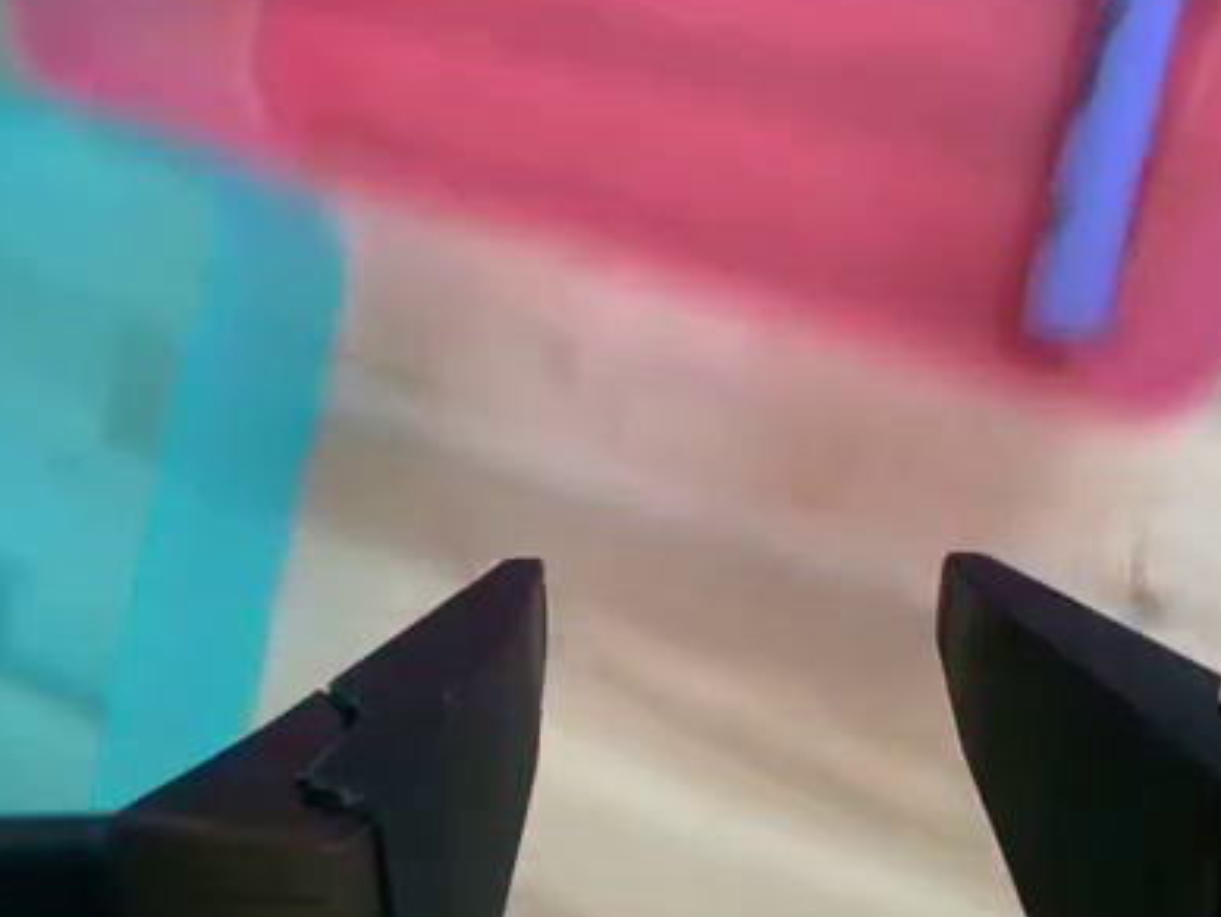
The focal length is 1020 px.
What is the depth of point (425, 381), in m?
0.272
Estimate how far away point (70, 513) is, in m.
0.302
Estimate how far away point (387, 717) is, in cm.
7.0
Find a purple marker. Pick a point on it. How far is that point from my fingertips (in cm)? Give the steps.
Where the fingertips would meet: pixel (757, 595), depth: about 10.9 cm
Purple marker: pixel (1112, 111), depth: about 21.4 cm
Forward = object depth - fingertip depth = 21.4 - 10.9 = 10.5 cm
Right of the fingertips: about 8.5 cm
Down from the fingertips: about -8.4 cm
Total distance = sqrt(forward^2 + right^2 + down^2) = sqrt(10.5^2 + 8.5^2 + (-8.4)^2) = 15.9 cm
